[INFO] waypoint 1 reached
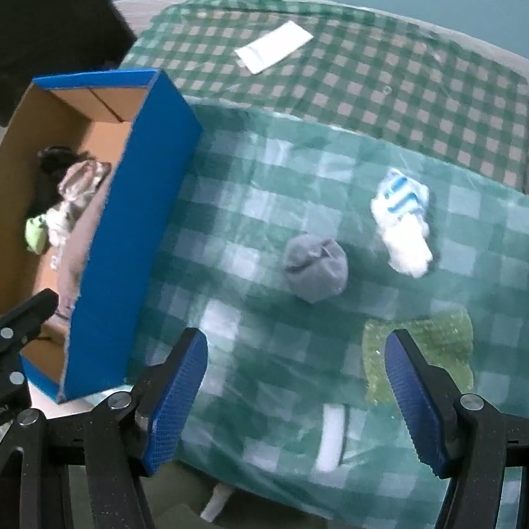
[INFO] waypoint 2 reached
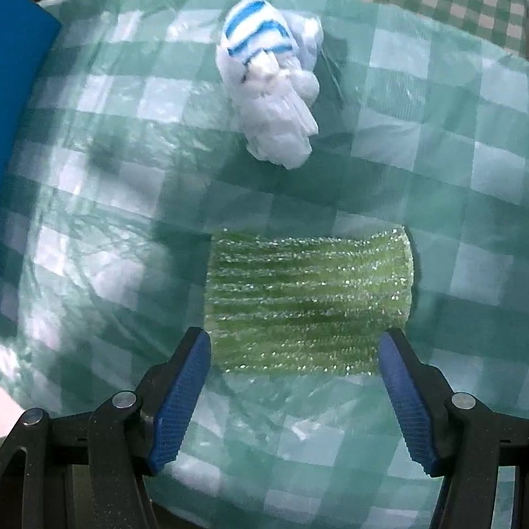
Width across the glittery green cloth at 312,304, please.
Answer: 2.8 inches
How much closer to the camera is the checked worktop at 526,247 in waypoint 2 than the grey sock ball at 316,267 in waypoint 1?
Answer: 4.4 inches
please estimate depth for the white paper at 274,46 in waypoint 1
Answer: 30.1 inches
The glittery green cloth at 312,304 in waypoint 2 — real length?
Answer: 4.4 inches
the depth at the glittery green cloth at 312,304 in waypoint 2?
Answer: 6.5 inches
